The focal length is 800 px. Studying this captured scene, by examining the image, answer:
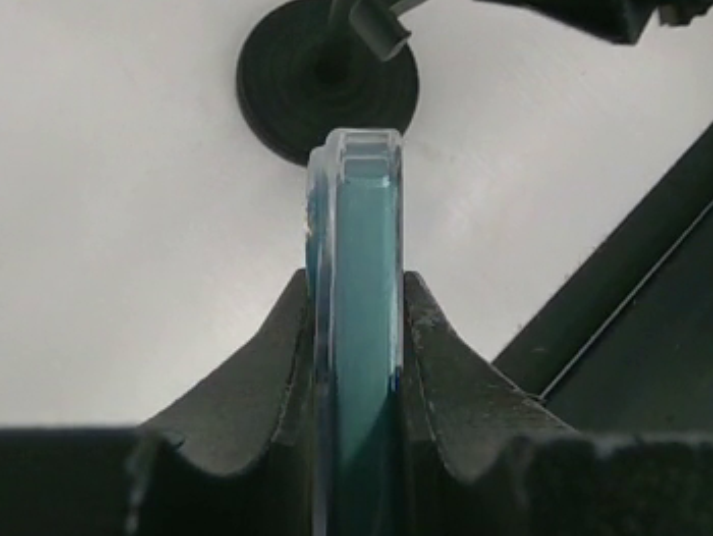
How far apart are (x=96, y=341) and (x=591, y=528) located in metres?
0.435

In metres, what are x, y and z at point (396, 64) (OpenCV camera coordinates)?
(0.025, -0.126, 0.486)

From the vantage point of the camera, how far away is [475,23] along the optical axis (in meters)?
0.511

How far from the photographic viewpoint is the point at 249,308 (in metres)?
0.456

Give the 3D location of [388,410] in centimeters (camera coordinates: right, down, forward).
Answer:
(0.4, 1.8, 10.4)

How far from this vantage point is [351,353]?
10.5 cm

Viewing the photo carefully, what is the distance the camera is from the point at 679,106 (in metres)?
0.523

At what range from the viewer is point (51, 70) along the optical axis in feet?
1.522

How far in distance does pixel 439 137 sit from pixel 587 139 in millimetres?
99

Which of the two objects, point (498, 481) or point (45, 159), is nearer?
point (498, 481)

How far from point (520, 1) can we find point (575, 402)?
26.1cm

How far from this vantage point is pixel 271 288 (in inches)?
18.11

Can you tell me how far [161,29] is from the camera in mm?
479

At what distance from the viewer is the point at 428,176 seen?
0.487m

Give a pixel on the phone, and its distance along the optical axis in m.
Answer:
(363,263), 0.107 m

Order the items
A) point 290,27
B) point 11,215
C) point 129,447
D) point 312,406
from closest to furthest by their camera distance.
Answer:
point 129,447
point 312,406
point 11,215
point 290,27

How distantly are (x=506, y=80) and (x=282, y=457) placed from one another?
46.9 cm

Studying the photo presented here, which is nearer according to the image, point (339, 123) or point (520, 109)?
point (339, 123)
